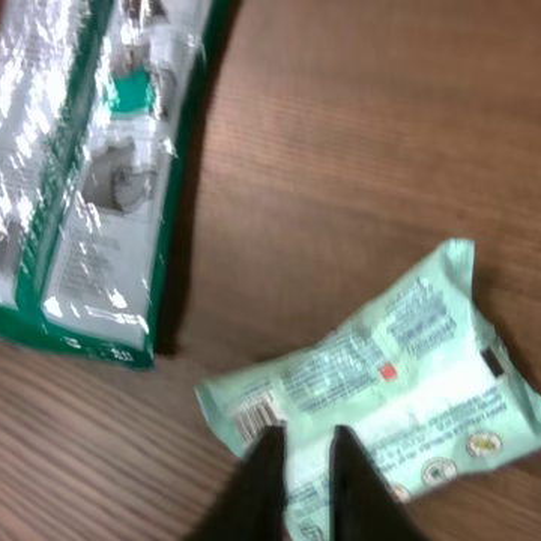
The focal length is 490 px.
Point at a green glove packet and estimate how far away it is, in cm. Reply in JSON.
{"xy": [411, 377], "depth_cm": 17.5}
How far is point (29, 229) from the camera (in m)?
0.250
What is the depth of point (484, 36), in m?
0.199
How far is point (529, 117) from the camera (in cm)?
19.2
